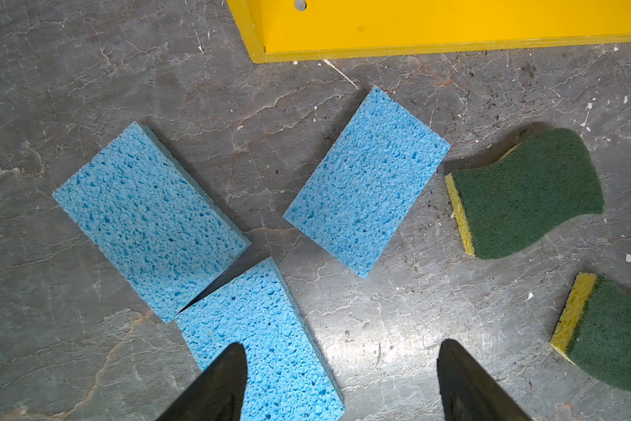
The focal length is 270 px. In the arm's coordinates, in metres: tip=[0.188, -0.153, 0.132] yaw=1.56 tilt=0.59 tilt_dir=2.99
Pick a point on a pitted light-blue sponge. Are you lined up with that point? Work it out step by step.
Pitted light-blue sponge: pixel (131, 198)
Going straight down, the gripper lands at: (328, 294)
Gap right in the picture: about -0.144 m
Gap up in the picture: about 0.068 m
Picture right, in the arm's axes = (cos(yaw), sin(yaw)) = (cos(1.56), sin(1.56)) = (0.011, 1.000)
Picture up, in the arm's axes = (-sin(yaw), cos(yaw)) = (-1.000, 0.011)
Move = gap right * picture right + gap up * picture up = -0.144 * (0.011, 1.000) + 0.068 * (-1.000, 0.011) = (-0.070, -0.143) m
New position = tip + move = (0.188, -0.153) + (-0.070, -0.143) = (0.118, -0.296) m
Length of the move = sqrt((-0.070)^2 + (-0.143)^2) = 0.159 m
Lined up (within 0.02 m)? 0.159 >= 0.02, so no
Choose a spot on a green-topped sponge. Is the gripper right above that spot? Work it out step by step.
Green-topped sponge: pixel (513, 198)
Going straight down, the gripper lands at: (328, 294)
Gap right in the picture: about 0.139 m
Gap up in the picture: about 0.070 m
Picture right, in the arm's axes = (cos(yaw), sin(yaw)) = (cos(1.56), sin(1.56)) = (0.011, 1.000)
Picture up, in the arm's axes = (-sin(yaw), cos(yaw)) = (-1.000, 0.011)
Move = gap right * picture right + gap up * picture up = 0.139 * (0.011, 1.000) + 0.070 * (-1.000, 0.011) = (-0.068, 0.140) m
New position = tip + move = (0.188, -0.153) + (-0.068, 0.140) = (0.120, -0.013) m
Length of the move = sqrt((-0.068)^2 + 0.140^2) = 0.156 m
Lined up (within 0.02 m)? 0.156 >= 0.02, so no
